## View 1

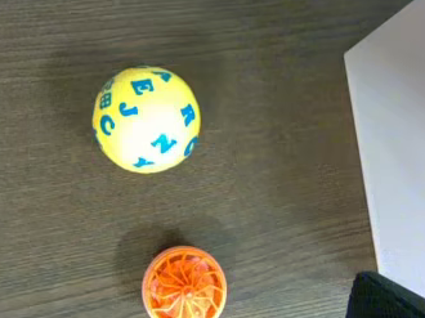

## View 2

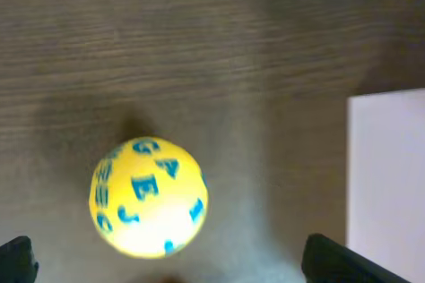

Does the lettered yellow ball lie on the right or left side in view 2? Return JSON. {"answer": "left"}
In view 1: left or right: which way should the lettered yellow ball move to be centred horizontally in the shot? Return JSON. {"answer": "right"}
